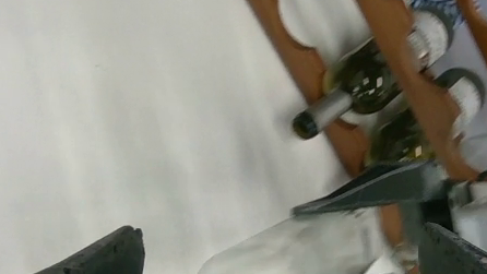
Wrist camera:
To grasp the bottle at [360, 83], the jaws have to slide right.
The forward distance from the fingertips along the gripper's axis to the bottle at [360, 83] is 32.8 cm.
